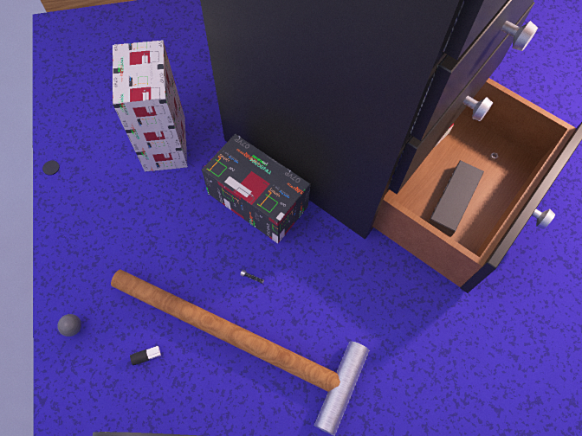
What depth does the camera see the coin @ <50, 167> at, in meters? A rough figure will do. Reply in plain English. Approximately 0.79 metres.
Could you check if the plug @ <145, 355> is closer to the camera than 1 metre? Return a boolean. True
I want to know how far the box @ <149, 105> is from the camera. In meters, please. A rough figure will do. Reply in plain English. Looks like 0.65 metres.
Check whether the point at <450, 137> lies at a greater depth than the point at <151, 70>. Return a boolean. True
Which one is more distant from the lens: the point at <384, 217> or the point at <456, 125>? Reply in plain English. The point at <456, 125>, I'd say.
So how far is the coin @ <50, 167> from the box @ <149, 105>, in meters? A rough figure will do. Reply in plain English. It comes to 0.24 metres.
